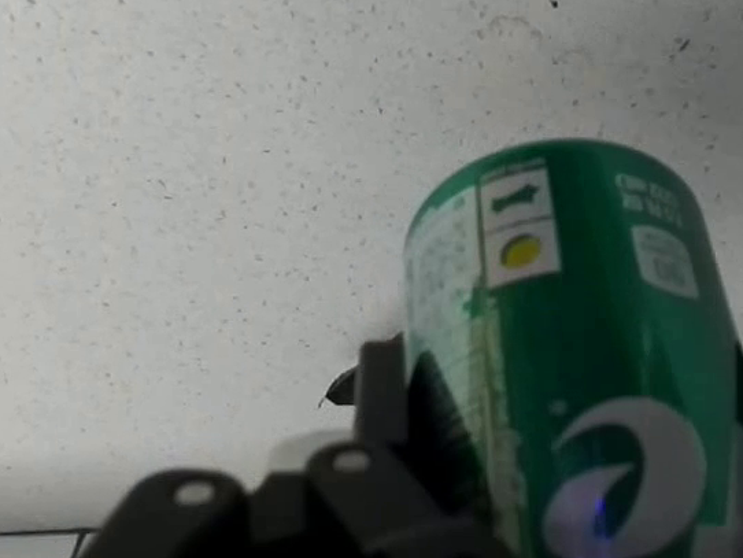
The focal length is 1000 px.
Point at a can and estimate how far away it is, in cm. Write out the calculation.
Position in the image: (606, 351)
Edge pixels: (431, 406), (737, 361)
Apparent span = sqrt((737 - 431)^2 + (406 - 361)^2) = 309 px
True span ≈ 4.6 cm
Depth = focal length * true span / apparent span = 1000 * 4.6 / 309 = 14.9 cm
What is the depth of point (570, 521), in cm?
13.2
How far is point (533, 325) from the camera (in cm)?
14.6
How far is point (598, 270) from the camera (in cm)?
14.8
